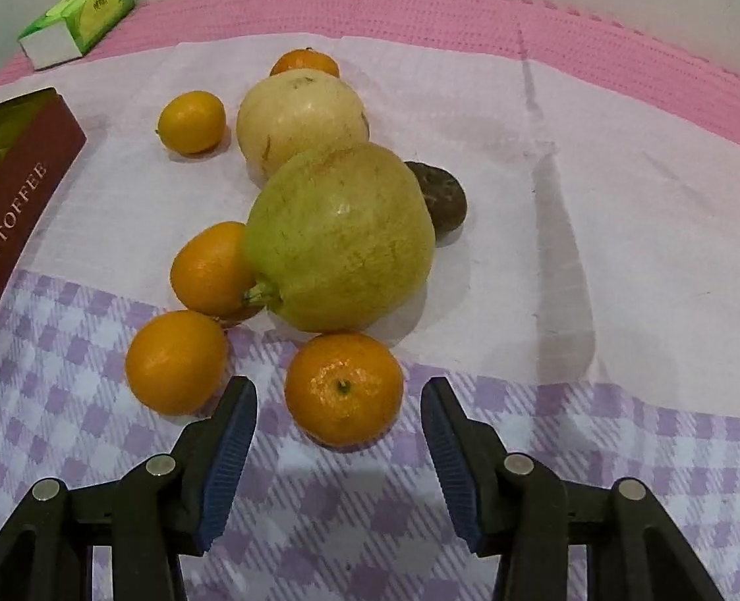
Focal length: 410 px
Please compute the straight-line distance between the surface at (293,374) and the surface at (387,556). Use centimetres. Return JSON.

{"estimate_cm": 7.2}

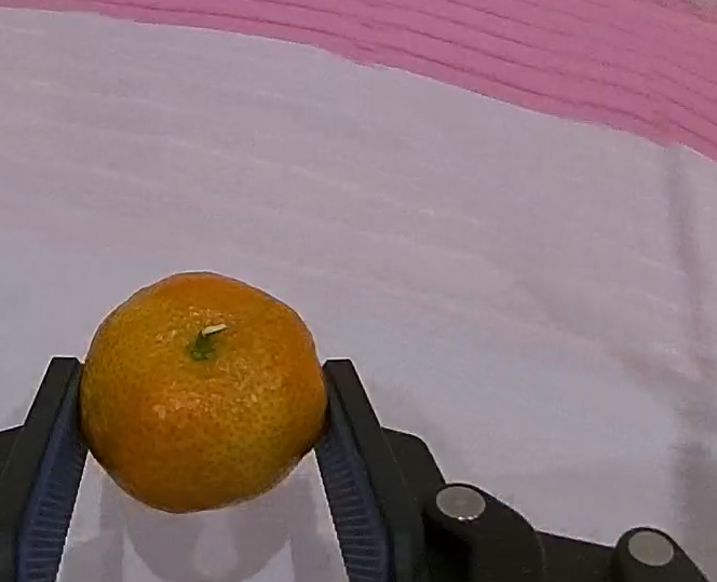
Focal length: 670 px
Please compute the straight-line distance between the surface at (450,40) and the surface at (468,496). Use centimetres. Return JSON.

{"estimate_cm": 26.1}

